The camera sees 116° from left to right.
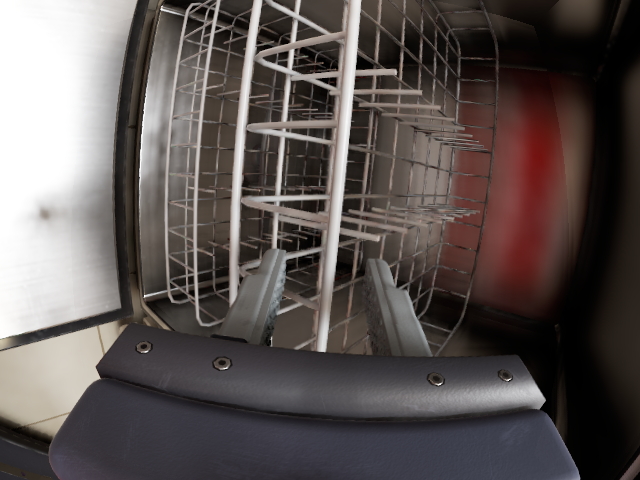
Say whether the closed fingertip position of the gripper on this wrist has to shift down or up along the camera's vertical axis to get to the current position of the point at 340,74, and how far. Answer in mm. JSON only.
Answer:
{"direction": "up", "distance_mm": 120}

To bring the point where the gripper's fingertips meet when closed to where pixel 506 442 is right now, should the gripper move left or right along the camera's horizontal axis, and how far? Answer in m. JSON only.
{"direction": "right", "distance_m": 0.036}

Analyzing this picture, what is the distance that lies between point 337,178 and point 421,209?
0.275 m

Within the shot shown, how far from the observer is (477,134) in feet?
1.951

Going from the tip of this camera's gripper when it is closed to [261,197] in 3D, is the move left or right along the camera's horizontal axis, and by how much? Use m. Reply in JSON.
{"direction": "left", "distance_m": 0.041}

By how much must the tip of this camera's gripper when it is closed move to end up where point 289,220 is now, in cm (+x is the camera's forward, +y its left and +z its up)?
(5.4, 2.4, 2.9)

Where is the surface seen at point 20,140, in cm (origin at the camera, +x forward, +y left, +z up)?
(28.0, 41.1, 13.6)

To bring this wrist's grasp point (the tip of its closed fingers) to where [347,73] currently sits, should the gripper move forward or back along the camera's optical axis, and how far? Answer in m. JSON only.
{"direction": "back", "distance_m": 0.035}

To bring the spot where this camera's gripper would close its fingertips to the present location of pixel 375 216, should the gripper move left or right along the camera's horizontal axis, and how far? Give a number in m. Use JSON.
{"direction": "right", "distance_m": 0.047}

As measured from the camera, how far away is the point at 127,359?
0.061 metres

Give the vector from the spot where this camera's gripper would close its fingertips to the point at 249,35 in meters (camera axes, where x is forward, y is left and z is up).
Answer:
(0.000, 0.046, 0.142)

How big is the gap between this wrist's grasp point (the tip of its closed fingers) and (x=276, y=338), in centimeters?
34.3

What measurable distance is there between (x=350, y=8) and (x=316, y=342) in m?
0.167

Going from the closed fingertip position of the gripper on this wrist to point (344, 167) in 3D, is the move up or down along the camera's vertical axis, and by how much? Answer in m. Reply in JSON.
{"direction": "up", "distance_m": 0.048}

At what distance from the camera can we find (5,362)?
0.379 metres

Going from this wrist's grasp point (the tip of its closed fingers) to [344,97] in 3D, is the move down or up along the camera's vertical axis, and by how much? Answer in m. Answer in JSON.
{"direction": "up", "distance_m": 0.079}

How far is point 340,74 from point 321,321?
0.148 m

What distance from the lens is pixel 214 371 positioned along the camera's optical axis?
64 millimetres

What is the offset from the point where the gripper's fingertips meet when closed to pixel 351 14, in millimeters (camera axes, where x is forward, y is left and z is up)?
(-43, -12, 120)

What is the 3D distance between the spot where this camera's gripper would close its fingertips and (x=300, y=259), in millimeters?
702
